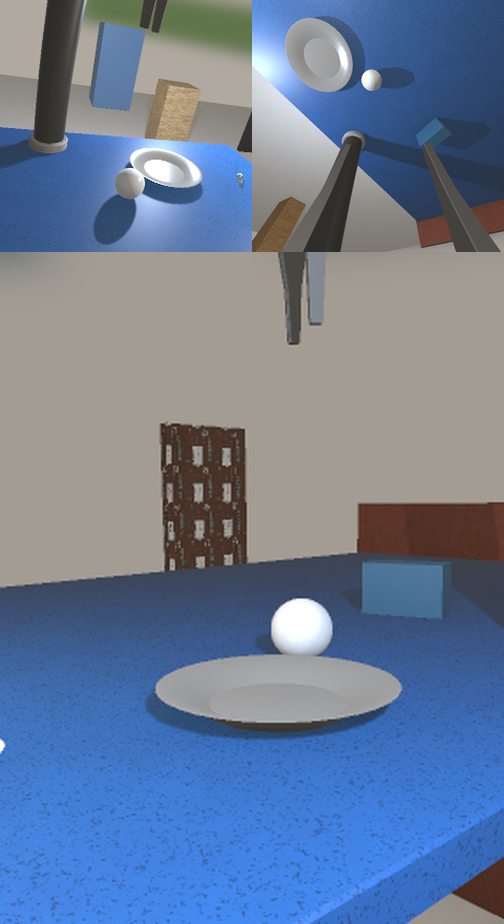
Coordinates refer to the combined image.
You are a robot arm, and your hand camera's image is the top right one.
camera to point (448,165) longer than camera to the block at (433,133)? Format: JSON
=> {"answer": true}
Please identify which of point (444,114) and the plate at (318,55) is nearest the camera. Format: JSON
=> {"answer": "plate at (318,55)"}
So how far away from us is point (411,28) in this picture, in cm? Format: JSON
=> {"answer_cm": 30.8}
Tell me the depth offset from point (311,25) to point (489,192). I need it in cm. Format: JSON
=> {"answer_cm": 34.4}
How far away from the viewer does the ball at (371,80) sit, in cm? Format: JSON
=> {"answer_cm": 32.4}
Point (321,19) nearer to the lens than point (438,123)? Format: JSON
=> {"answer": true}
